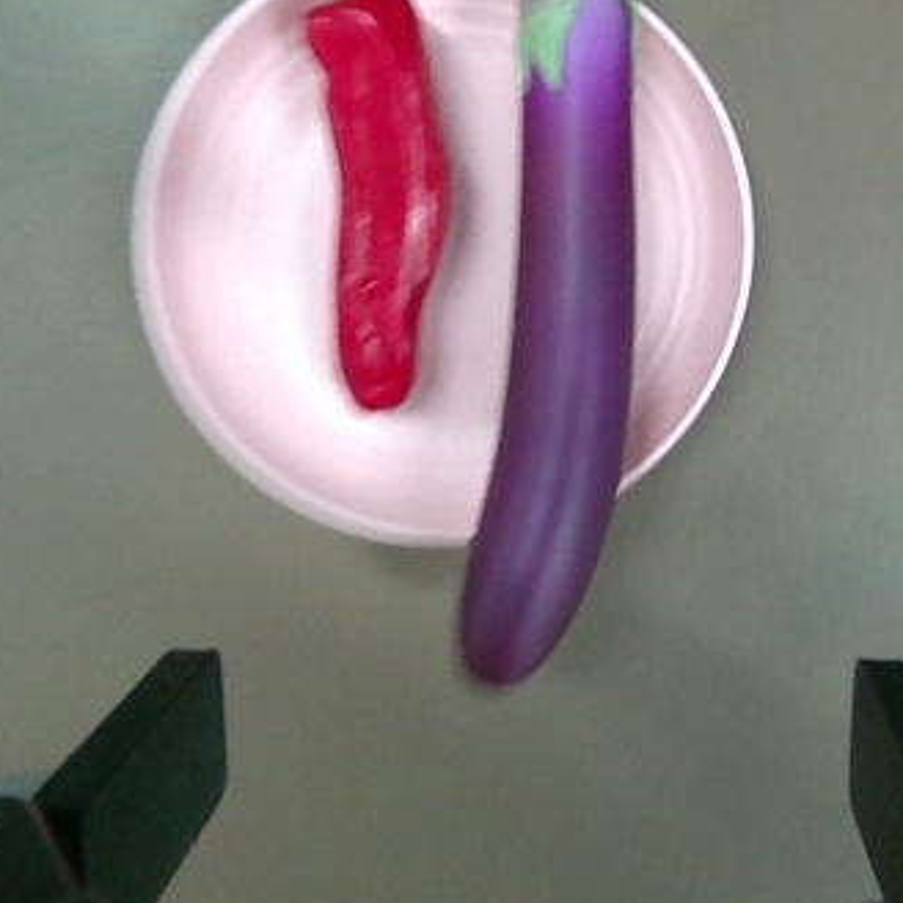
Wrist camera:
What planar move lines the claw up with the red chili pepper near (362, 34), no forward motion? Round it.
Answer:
It needs 6 cm to the left and 13 cm up.
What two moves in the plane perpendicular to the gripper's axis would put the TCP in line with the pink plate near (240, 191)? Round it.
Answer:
11 cm to the left and 9 cm up.
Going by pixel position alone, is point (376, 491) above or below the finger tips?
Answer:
In the picture, point (376, 491) is above the finger tips.
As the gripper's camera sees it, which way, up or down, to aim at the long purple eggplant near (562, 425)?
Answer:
The answer is up.
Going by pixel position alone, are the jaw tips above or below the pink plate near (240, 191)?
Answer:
In the photo, the jaw tips are below the pink plate near (240, 191).
